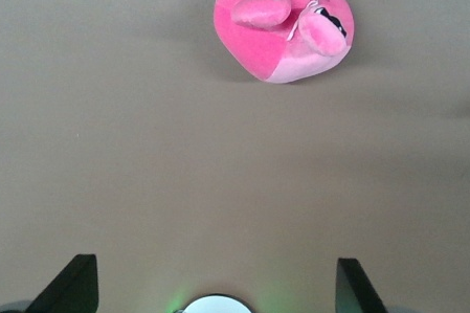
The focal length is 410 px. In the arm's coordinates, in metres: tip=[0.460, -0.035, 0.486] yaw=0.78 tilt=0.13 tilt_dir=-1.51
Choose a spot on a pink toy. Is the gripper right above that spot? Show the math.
Pink toy: at (283, 20)
Going straight down, the gripper lands at: (262, 114)
Offset right in the image ≈ 0.030 m
Offset up in the image ≈ 0.122 m
Image right, in the arm's axes = (cos(yaw), sin(yaw)) = (cos(0.78), sin(0.78)) = (0.711, 0.703)
Image up, in the arm's axes = (-sin(yaw), cos(yaw)) = (-0.703, 0.711)
Move = offset right × image right + offset up × image up = 0.030 × (0.711, 0.703) + 0.122 × (-0.703, 0.711) = (-0.064, 0.108) m
New position = tip + move = (0.460, -0.035) + (-0.064, 0.108) = (0.396, 0.073) m
Distance to move = √((-0.064)² + 0.108²) = 0.126 m
Lined up (within 0.02 m)? 0.126 ≥ 0.02, so no
